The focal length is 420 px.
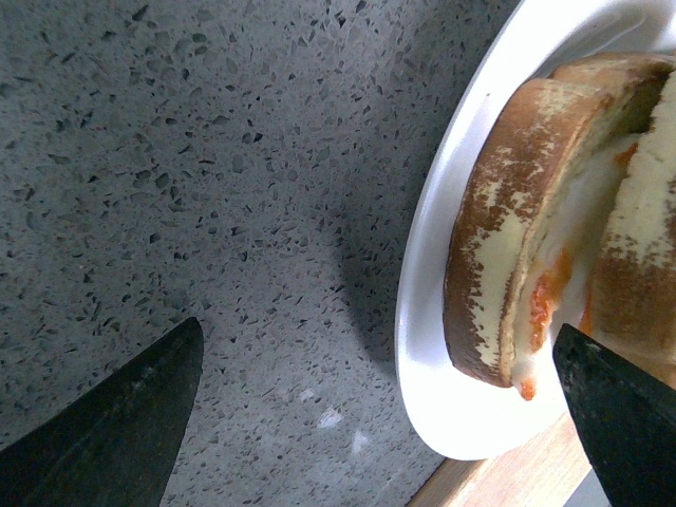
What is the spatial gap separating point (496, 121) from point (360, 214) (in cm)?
4.2

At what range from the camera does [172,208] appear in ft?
0.293

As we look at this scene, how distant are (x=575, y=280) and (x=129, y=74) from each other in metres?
0.111

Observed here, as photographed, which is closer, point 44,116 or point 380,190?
point 44,116

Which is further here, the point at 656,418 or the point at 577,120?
the point at 577,120

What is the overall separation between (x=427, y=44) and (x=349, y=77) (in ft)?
0.084

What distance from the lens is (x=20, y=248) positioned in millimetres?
77

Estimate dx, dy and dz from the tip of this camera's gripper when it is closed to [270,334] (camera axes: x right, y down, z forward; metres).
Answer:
(-0.028, 0.000, 0.018)

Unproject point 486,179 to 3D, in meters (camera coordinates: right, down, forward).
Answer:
(0.036, -0.019, 0.100)

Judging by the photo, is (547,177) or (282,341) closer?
(547,177)

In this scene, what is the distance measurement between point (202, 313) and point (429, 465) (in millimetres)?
168

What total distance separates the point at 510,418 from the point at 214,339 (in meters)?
0.130

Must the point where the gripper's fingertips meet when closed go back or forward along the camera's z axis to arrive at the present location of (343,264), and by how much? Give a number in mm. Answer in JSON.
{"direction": "forward", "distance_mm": 23}

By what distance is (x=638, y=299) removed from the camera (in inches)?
3.36

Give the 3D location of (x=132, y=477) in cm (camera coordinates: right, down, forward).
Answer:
(-3.6, 3.8, 7.4)

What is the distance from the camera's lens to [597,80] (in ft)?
0.333

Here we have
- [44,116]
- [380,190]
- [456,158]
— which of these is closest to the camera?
[44,116]

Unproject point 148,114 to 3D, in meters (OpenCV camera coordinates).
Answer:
(-0.036, -0.027, 0.079)

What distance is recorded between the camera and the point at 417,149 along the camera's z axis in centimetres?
12.1

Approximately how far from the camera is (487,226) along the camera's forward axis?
0.102 m

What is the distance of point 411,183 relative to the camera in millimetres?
125

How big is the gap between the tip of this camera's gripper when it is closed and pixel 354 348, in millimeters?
43

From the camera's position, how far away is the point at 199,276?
3.91 inches

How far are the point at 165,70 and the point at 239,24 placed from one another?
17 millimetres

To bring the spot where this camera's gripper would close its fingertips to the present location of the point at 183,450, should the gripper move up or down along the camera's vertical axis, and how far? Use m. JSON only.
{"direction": "down", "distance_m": 0.033}

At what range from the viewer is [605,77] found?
4.01 inches

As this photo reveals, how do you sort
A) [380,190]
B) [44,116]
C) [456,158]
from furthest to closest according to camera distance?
[380,190] → [456,158] → [44,116]
